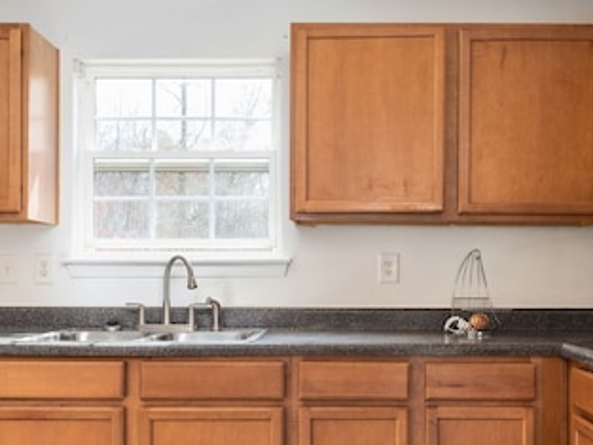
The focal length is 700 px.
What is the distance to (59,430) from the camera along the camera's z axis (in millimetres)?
2408

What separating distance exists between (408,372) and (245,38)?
63.7 inches

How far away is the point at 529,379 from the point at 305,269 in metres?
1.06

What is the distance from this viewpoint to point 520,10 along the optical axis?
300 centimetres

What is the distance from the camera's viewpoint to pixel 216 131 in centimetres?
317

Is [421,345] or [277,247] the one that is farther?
[277,247]

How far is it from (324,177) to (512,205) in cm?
73

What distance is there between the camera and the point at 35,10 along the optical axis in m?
3.16

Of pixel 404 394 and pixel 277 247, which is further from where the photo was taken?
pixel 277 247

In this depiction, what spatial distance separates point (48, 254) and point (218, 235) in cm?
73

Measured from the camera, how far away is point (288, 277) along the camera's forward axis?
301 cm

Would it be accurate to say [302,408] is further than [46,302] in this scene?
No

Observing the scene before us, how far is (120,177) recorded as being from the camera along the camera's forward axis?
10.4 ft

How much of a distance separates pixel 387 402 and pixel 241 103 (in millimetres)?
1500

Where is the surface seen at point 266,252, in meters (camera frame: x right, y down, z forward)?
(-0.13, 0.13, 3.07)

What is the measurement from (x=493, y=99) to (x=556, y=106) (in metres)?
0.24

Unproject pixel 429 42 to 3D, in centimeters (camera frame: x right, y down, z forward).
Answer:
(51, -69, 269)

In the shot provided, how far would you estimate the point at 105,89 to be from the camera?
3199 millimetres

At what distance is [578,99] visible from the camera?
2.66 metres

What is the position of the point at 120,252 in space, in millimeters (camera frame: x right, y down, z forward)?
(-764, 134, 3102)

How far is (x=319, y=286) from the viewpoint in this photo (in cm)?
300
